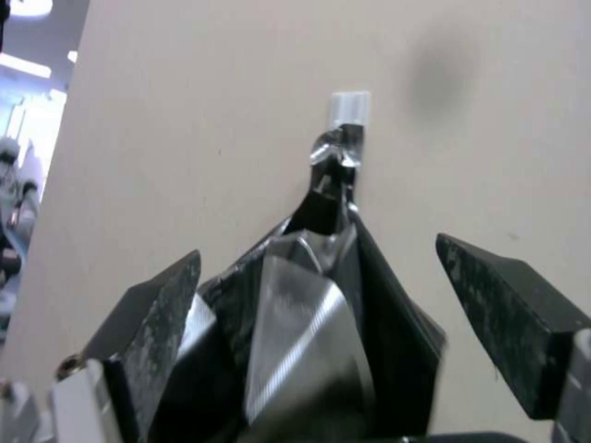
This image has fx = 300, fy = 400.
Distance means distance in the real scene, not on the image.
point-to-point distance pixel <306, 132>–pixel <141, 132>: 292mm
point-to-point distance pixel <199, 132>–pixel <105, 241>: 209mm
point-to-point distance pixel <505, 242>–pixel <542, 241>: 28mm
closer to viewer pixel <306, 132> vs pixel <141, 132>: pixel <306, 132>
farthest of pixel <199, 132> and pixel <307, 179>: pixel <199, 132>
pixel <542, 241> distance from lens: 266mm
